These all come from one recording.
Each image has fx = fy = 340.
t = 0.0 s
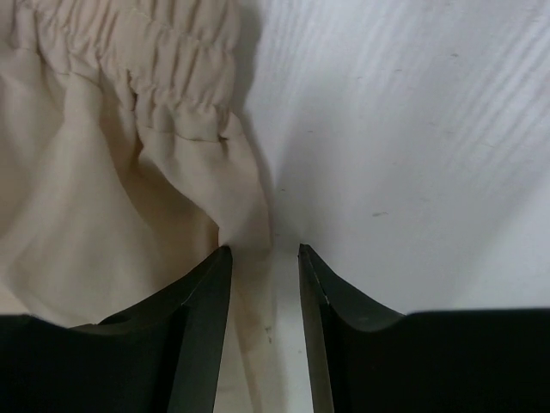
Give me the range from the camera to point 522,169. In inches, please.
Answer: 4.4 inches
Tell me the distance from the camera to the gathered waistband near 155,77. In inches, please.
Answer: 4.6 inches
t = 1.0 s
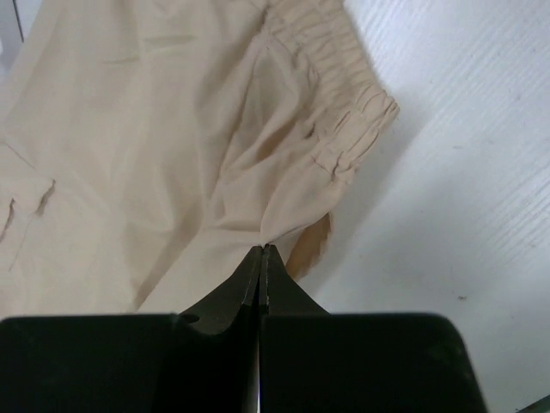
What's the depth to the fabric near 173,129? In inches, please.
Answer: 10.5 inches
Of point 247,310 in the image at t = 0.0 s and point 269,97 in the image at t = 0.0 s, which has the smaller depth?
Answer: point 269,97 in the image at t = 0.0 s
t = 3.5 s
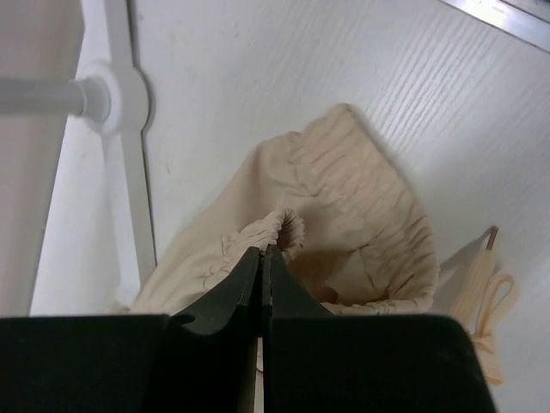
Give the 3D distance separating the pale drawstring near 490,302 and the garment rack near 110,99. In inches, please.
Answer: 11.5 inches
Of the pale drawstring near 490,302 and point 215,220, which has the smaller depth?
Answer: the pale drawstring near 490,302
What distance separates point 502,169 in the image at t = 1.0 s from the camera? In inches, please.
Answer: 7.9 inches
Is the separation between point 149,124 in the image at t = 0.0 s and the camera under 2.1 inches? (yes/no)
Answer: no
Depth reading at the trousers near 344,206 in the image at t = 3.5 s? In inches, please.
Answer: 8.2 inches
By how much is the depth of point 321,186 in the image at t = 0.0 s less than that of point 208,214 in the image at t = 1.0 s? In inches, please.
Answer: 5.3 inches
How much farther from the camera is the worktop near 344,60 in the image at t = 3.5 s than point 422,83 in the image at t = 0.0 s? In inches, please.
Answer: 3.8 inches
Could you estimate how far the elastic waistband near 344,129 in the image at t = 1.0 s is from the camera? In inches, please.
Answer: 8.3 inches
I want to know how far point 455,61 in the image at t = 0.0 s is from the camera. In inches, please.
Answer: 4.0 inches
